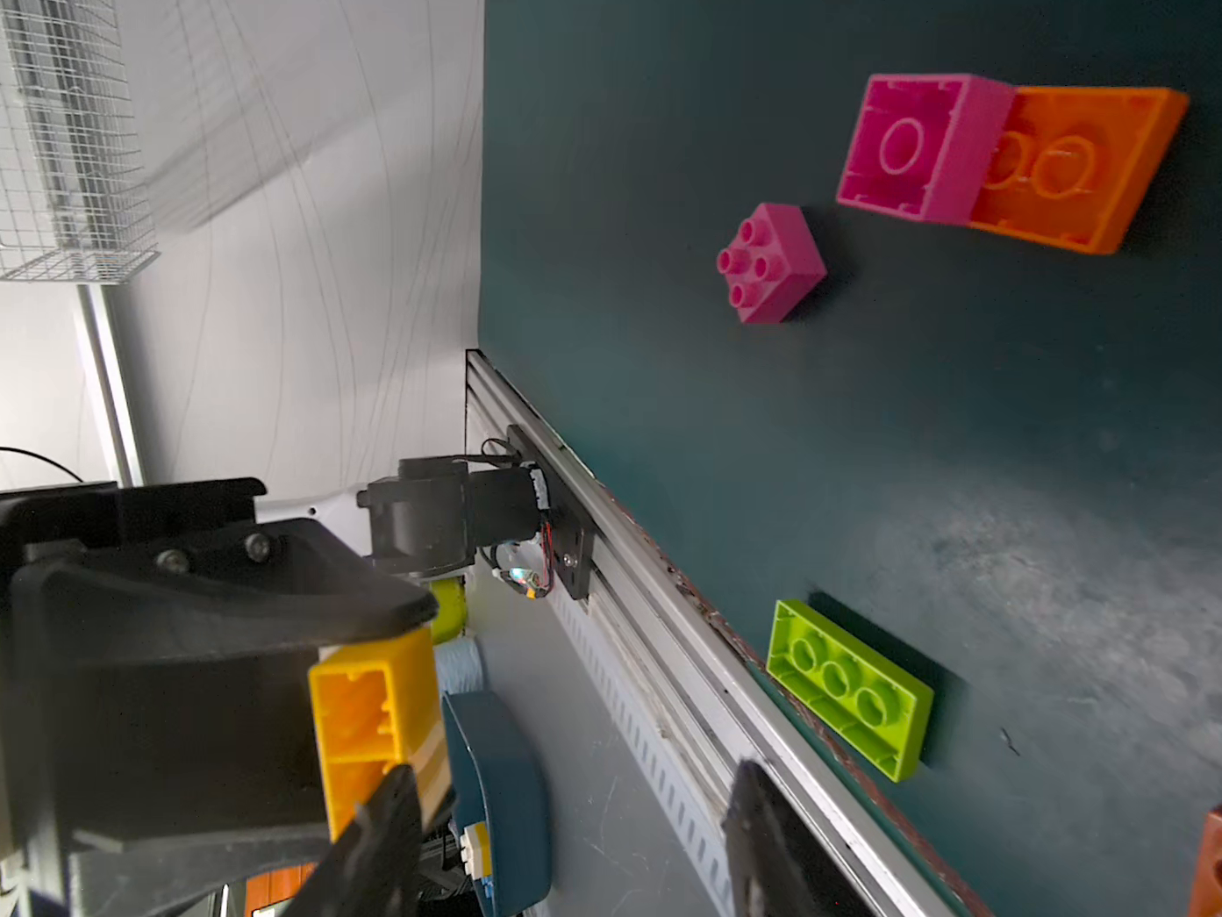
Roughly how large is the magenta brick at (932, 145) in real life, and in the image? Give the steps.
Actual size ≈ 3.7 cm
Opposite edges: (857, 126), (991, 161)
Apparent size = √((991 − 857)² + (161 − 126)²) = 138 px
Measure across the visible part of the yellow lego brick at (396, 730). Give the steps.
Actual size ≈ 2.2 cm
Opposite edges: (316, 741), (442, 724)
Apparent size = √((442 − 316)² + (741 − 724)²) = 127 px
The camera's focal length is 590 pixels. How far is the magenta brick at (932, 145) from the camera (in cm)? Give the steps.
Distance from the camera = focal length × actual size / apparent size = 590 × 3.7 / 138 = 15.8 cm
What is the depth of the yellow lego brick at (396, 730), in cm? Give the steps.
Distance from the camera = focal length × actual size / apparent size = 590 × 2.2 / 127 = 10.2 cm
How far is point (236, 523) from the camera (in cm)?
16.6
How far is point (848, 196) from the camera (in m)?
0.18
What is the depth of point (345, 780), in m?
0.10
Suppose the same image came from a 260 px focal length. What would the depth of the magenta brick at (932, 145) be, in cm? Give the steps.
Distance from the camera = focal length × actual size / apparent size = 260 × 3.7 / 138 = 7.0 cm
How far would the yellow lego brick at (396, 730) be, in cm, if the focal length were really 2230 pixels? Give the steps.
Distance from the camera = focal length × actual size / apparent size = 2230 × 2.2 / 127 = 38.6 cm
